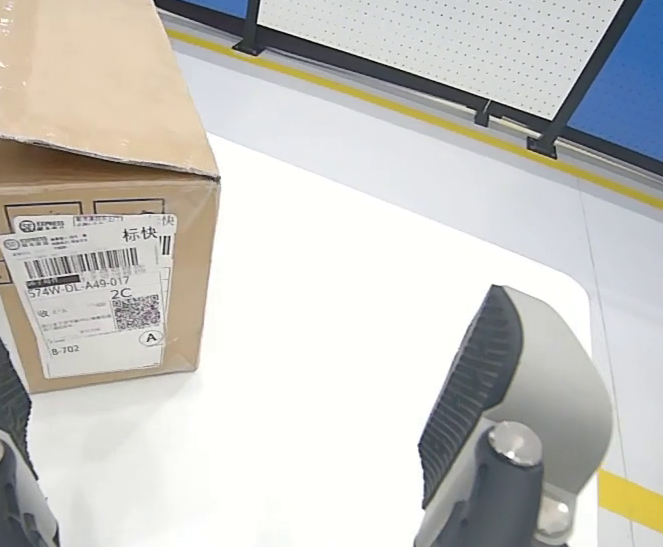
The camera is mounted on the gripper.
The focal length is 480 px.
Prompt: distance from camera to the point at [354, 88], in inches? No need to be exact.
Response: 92 inches

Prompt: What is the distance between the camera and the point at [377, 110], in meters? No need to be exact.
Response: 2.22 meters

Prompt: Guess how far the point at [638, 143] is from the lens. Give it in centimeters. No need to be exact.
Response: 234 centimeters

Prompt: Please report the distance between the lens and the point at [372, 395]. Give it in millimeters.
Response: 368 millimeters

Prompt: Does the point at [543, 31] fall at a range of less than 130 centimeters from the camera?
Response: no

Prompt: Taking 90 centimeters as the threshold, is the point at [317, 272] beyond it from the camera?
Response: no

